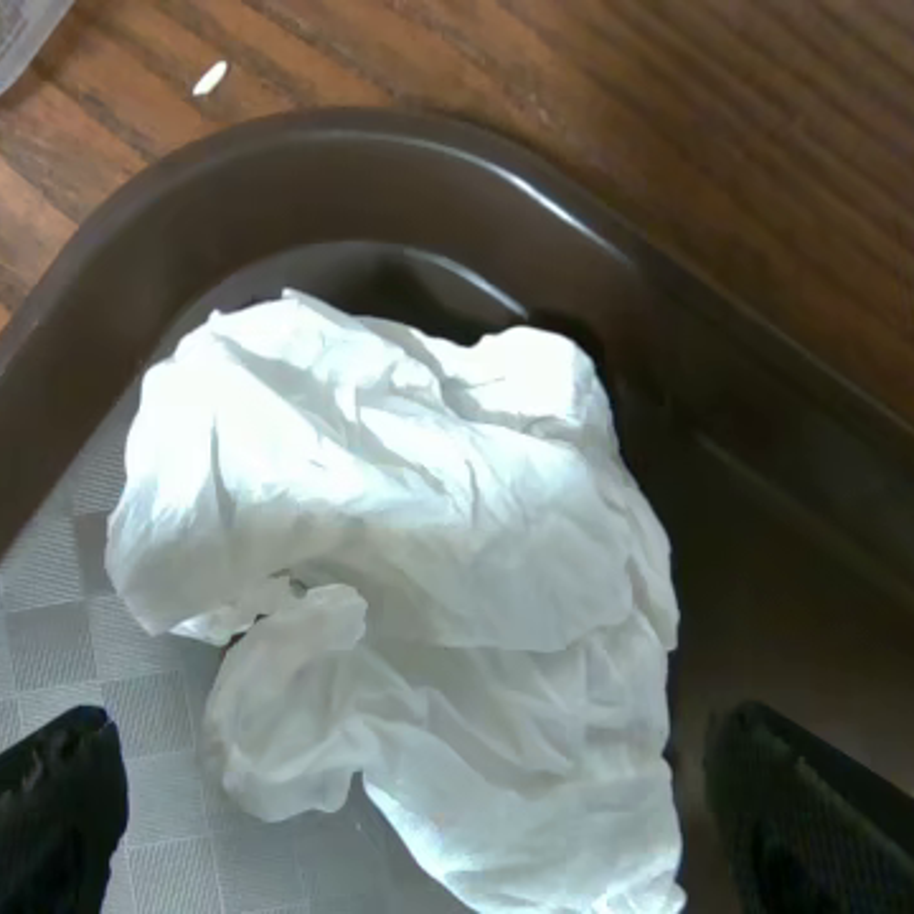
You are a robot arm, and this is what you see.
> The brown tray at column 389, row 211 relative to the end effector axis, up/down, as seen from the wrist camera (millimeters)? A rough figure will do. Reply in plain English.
Jog 51 millimetres up.
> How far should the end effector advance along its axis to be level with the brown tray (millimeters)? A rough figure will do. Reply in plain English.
Roughly 55 millimetres ahead of the tips.
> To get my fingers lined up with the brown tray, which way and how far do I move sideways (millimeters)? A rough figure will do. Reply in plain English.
Best guess: 2 millimetres left.
